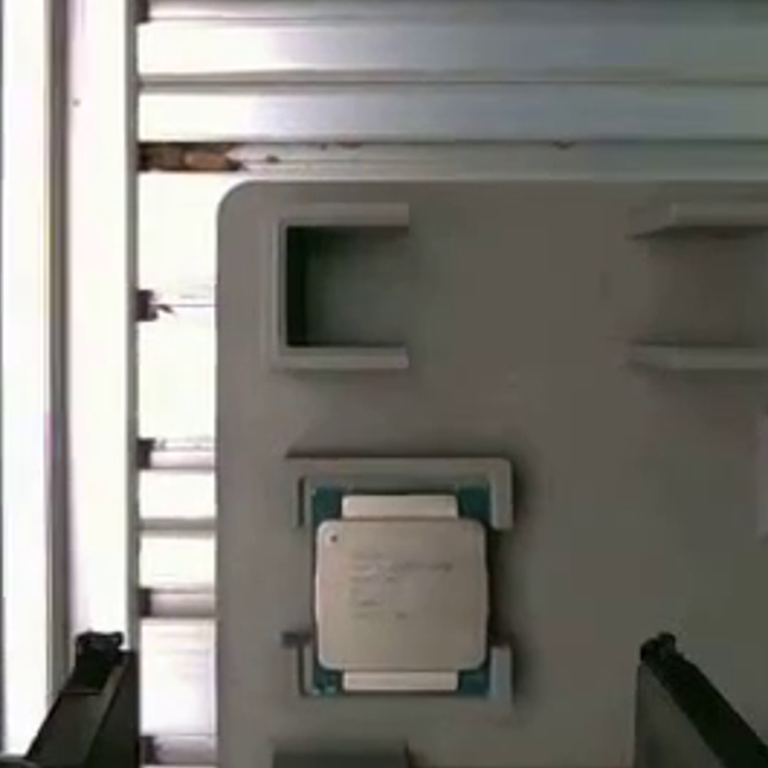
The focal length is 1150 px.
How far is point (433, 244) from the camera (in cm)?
30.2
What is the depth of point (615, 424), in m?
0.30
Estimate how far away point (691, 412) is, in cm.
29.9
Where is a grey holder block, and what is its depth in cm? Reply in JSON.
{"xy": [731, 270], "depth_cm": 29.9}
